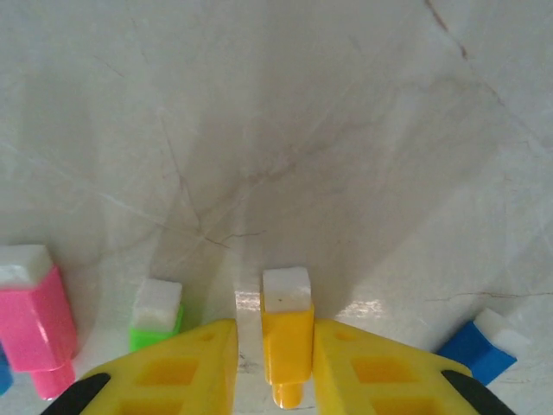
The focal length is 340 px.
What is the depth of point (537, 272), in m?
0.095
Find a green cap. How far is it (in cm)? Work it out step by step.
Pixel: (158, 314)
Endpoints: (132, 313), (181, 321)
Apparent size = √((181 − 132)² + (321 − 313)²) = 50 px
Physical size ≈ 1.2 cm
Distance from the camera = focal length × physical size / apparent size = 340 × 1.2 / 50 = 8.2 cm
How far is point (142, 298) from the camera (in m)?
0.082
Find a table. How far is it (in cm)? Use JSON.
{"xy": [345, 130], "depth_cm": 7.5}
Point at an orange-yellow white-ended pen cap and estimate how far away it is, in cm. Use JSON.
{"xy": [286, 334], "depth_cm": 8.4}
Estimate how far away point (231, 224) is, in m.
0.082
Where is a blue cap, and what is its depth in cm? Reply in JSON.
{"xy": [479, 347], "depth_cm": 9.4}
